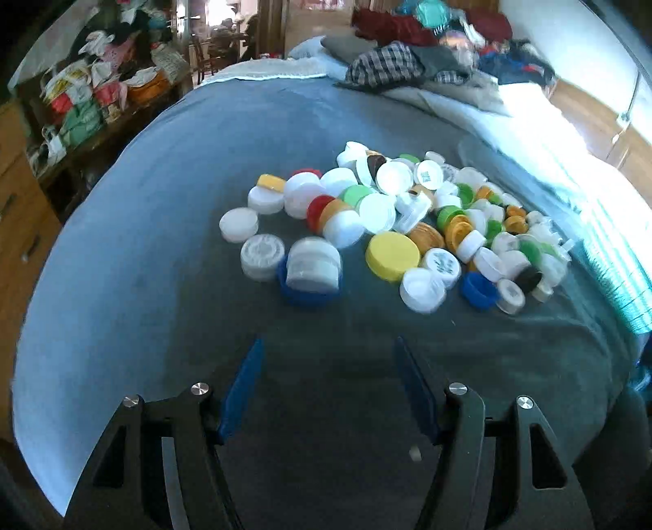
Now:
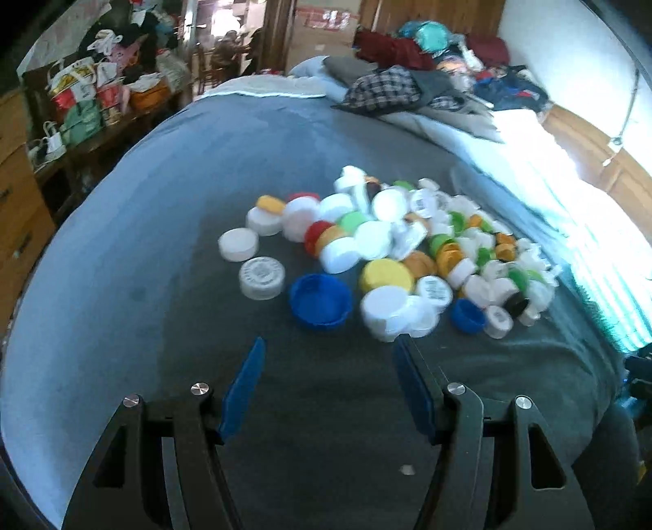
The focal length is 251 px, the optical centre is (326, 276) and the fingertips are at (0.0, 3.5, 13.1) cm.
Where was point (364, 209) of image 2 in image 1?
[367, 182]
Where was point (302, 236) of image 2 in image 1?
[304, 212]
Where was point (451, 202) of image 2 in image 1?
[458, 174]
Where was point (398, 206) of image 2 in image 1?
[403, 179]
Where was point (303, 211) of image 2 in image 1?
[305, 187]
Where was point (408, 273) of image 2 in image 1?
[415, 246]
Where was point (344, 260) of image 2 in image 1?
[349, 234]
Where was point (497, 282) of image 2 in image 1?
[508, 255]
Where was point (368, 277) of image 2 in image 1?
[374, 251]
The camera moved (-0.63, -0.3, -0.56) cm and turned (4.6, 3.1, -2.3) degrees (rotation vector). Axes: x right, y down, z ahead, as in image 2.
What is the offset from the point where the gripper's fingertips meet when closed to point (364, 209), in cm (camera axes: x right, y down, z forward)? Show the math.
In image 1: (367, 182)
Lens distortion: small
Corrected for the turn = (367, 182) rotated by (-4.6, -3.1, 2.3) degrees = (355, 206)
Parallax in x = 355 - 364 = -9 px, too small to triangulate
Depth by eye: about 22.5 cm
Right of the camera = (x - centre x) * depth / focal length = (364 - 326) * 22.5 / 251 = 3.4 cm
Down from the camera = (y - centre y) * depth / focal length = (209 - 276) * 22.5 / 251 = -6.0 cm
Offset = (right, down, depth) - fingertips = (3.4, -6.0, 22.5) - (0.0, 3.5, 13.1) = (3.4, -9.5, 9.4) cm
Between the fingers? no
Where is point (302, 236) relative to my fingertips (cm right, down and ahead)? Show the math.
In image 1: (304, 212)
Lens distortion: small
Corrected for the turn = (304, 212) rotated by (-4.6, -3.1, 2.3) degrees = (293, 232)
Parallax in x = 293 - 302 = -9 px, too small to triangulate
Depth by eye: about 19.9 cm
Right of the camera = (x - centre x) * depth / focal length = (302 - 326) * 19.9 / 251 = -1.9 cm
Down from the camera = (y - centre y) * depth / focal length = (236 - 276) * 19.9 / 251 = -3.2 cm
Offset = (right, down, depth) - fingertips = (-1.9, -3.2, 19.9) - (0.0, 3.5, 13.1) = (-1.9, -6.7, 6.8) cm
Between the fingers? no
